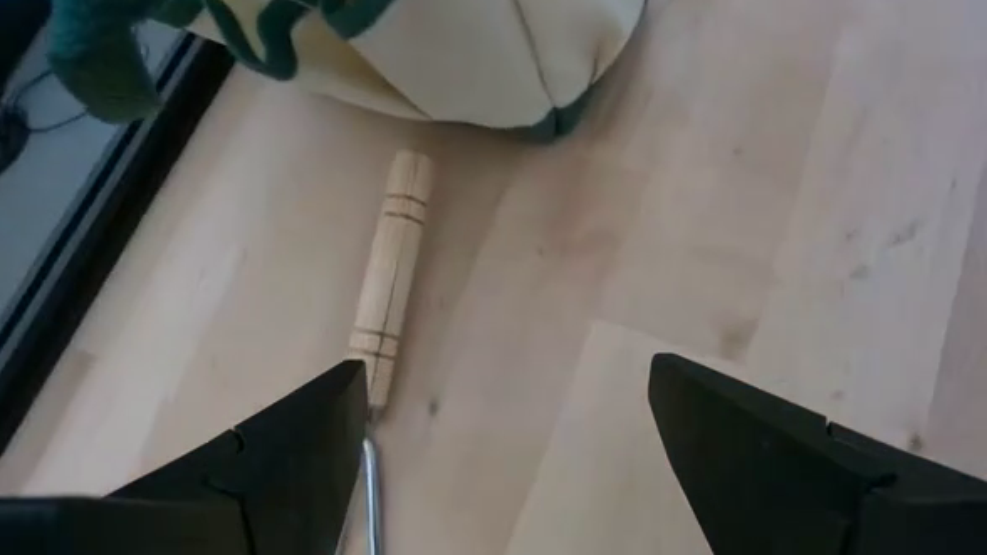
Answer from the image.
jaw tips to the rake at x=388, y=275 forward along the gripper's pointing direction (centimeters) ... 9
